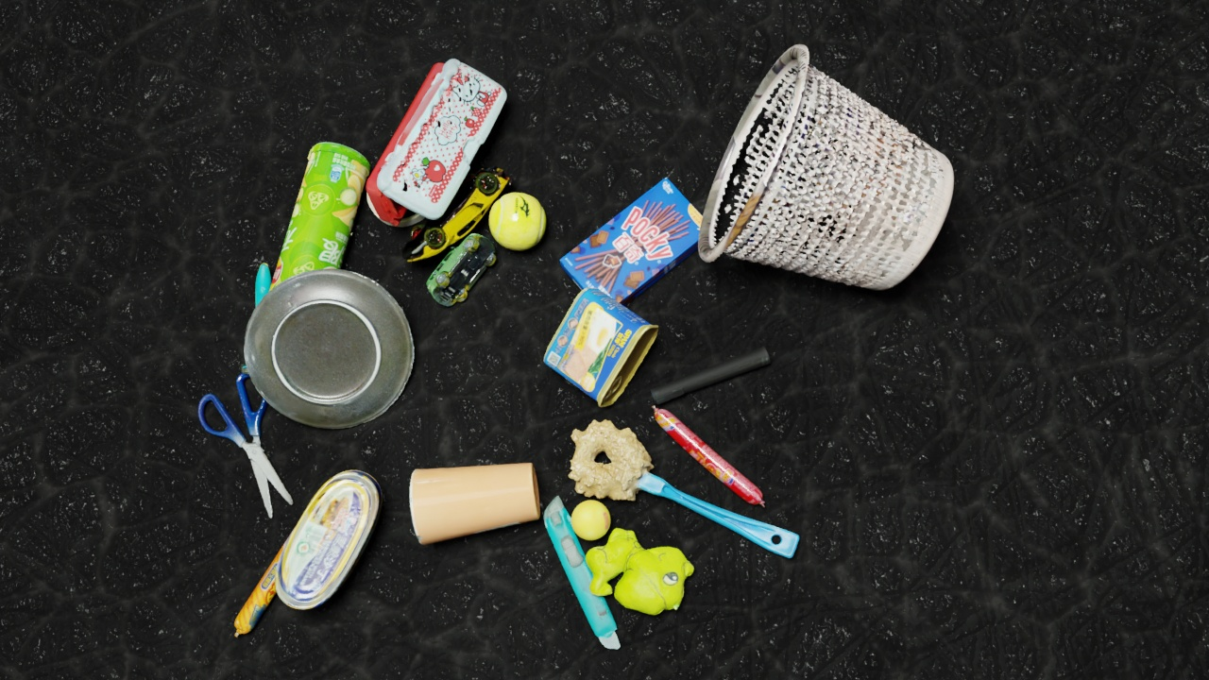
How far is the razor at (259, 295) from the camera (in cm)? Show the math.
Edge pixels: (264, 263), (247, 374)
Physical size parallel to the image plane ≈ 13.0 cm
Apparent size = √((264 - 247)² + (374 - 263)²) = 112 px
Focal length ≈ 870 px
Distance = focal length × physical size / apparent size = 870 × 13.0 / 112 = 101.0 cm
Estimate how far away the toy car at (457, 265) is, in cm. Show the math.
Edge pixels: (489, 238), (436, 302)
Physical size parallel to the image plane ≈ 9.4 cm
Apparent size = √((489 - 436)² + (302 - 238)²) = 83 px
Distance = focal length × physical size / apparent size = 870 × 9.4 / 83 = 98.5 cm
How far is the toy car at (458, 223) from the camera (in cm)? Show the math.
Edge pixels: (406, 261), (507, 175)
Physical size parallel to the image plane ≈ 15.2 cm
Apparent size = √((507 - 406)² + (261 - 175)²) = 133 px
Distance = focal length × physical size / apparent size = 870 × 15.2 / 133 = 99.4 cm
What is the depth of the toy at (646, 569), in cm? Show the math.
Edge pixels: (585, 553), (684, 590)
Physical size parallel to the image plane ≈ 10.6 cm
Apparent size = √((684 - 585)² + (590 - 553)²) = 106 px
Distance = focal length × physical size / apparent size = 870 × 10.6 / 106 = 87.0 cm
